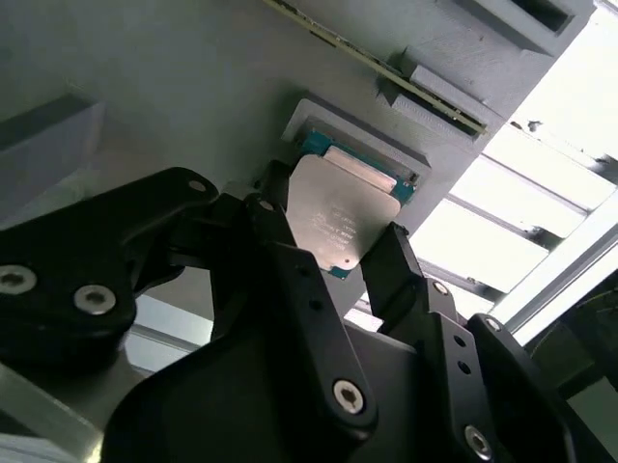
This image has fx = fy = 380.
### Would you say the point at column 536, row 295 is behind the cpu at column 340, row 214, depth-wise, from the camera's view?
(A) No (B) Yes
B

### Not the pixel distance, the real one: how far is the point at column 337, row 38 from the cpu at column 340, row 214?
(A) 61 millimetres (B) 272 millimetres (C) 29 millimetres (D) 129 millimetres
A

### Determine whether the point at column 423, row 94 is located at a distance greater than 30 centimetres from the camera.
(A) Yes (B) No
B

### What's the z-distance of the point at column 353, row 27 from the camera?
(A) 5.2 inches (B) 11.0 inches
A

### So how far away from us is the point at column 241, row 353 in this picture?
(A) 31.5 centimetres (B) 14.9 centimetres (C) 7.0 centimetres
C

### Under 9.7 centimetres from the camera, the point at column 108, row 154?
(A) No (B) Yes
A

